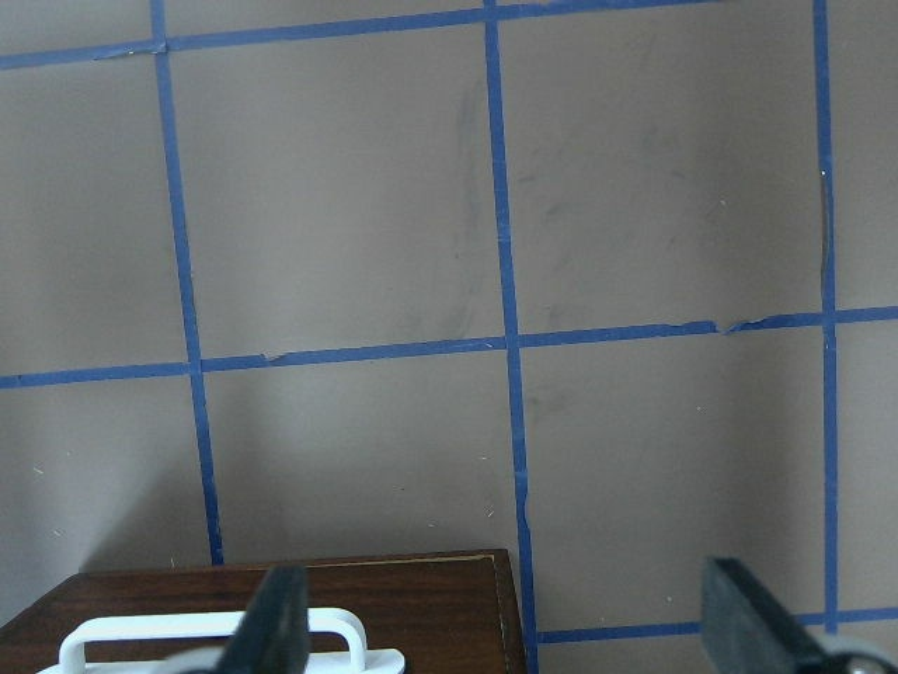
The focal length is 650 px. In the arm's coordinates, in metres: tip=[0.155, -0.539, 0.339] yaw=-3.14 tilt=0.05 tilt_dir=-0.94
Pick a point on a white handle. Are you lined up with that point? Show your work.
White handle: at (122, 625)
Where the gripper would land: (483, 390)
Offset right in the picture ≈ -0.204 m
Offset up in the picture ≈ -0.110 m
Picture right, in the arm's axes = (cos(yaw), sin(yaw)) = (cos(-3.14), sin(-3.14)) = (-1.000, -0.002)
Picture up, in the arm's axes = (-sin(yaw), cos(yaw)) = (0.002, -1.000)
Move = offset right * picture right + offset up * picture up = -0.204 * (-1.000, -0.002) + (-0.110) * (0.002, -1.000) = (0.204, 0.110) m
Target = tip + move = (0.155, -0.539) + (0.204, 0.110) = (0.359, -0.429) m
Length of the move = sqrt(0.204^2 + 0.110^2) = 0.232 m
Lined up (within 0.02 m)? 0.232 >= 0.02, so no
